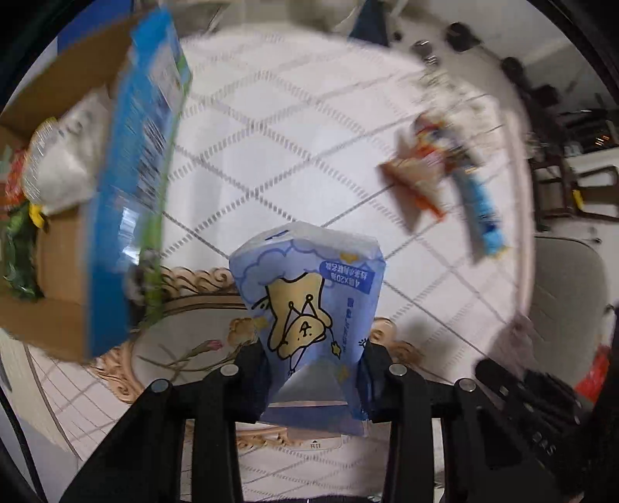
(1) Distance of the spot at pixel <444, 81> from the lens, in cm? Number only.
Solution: 24.4
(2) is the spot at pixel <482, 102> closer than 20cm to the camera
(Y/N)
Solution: N
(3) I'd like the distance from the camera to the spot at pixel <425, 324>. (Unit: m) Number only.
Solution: 0.257
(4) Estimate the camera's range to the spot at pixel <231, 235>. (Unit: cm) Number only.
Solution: 21.3
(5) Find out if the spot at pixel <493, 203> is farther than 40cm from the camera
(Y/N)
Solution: N
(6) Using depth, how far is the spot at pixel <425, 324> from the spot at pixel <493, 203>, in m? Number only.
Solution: 0.211
